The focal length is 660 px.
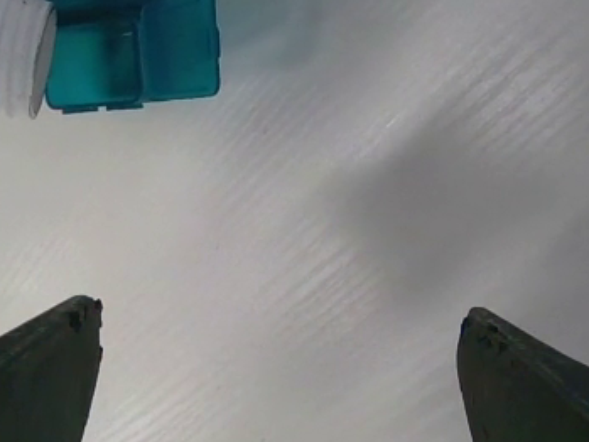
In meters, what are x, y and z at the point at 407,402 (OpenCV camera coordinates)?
(0.036, 0.058, 0.208)

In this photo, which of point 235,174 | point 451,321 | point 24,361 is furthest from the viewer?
point 235,174

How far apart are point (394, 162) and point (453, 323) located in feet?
0.168

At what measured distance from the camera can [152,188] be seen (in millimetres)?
235

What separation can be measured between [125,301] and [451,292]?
0.123 meters

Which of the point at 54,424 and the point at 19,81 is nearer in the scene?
the point at 54,424

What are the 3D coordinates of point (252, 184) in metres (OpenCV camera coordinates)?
(-0.014, -0.012, 0.218)

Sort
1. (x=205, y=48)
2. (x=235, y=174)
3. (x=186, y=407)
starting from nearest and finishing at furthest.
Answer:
1. (x=205, y=48)
2. (x=235, y=174)
3. (x=186, y=407)

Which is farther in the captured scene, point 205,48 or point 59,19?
point 59,19

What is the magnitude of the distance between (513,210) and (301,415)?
0.100m

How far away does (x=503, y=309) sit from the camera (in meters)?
0.191

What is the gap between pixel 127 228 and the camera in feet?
0.795

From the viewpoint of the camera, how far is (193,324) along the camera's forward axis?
238mm

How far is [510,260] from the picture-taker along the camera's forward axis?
0.188m

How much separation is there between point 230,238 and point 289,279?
0.98 inches

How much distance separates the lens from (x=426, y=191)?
194 mm

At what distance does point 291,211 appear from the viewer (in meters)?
0.214

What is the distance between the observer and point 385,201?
200 millimetres

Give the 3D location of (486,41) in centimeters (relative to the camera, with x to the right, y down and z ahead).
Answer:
(5.2, -4.9, 18.0)

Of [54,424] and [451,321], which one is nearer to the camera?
[54,424]

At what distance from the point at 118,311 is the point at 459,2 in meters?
0.162

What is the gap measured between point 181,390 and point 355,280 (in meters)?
0.084

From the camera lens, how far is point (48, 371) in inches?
4.63
